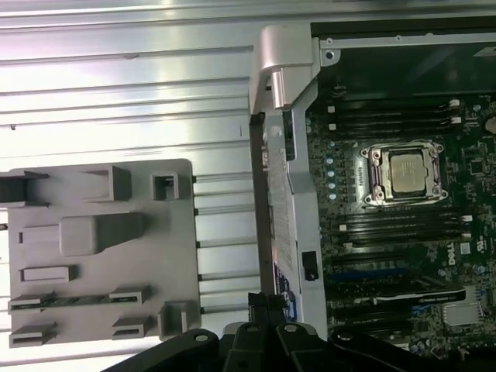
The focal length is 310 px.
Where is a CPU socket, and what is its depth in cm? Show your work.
Location: (404, 168)
Edge pixels: (369, 177), (439, 170)
Span in the image = sqrt((439 - 369)^2 + (177 - 170)^2) = 70 px
True span ≈ 8.6 cm
Depth = focal length * true span / span in the image = 310 * 8.6 / 70 = 38.1 cm
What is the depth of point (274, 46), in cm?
21.3
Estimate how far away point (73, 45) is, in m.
0.376
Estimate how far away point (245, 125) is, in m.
0.379
